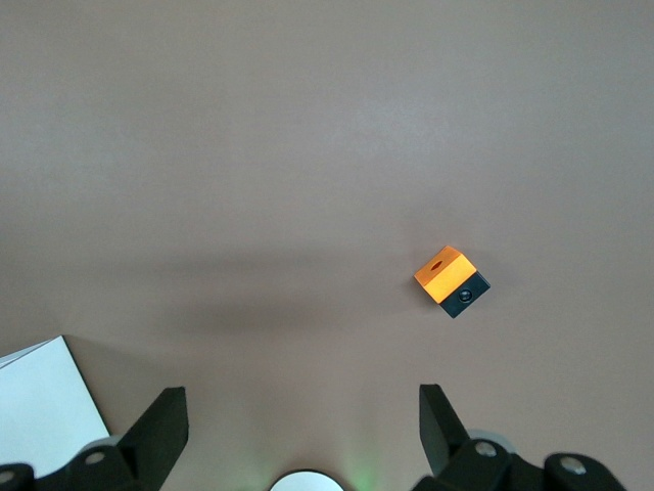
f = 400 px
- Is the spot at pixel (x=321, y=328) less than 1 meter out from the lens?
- yes
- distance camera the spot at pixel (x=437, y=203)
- 0.606 meters
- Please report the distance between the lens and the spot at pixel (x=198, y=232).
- 0.620 meters
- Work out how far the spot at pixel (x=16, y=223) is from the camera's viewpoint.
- 0.622 meters
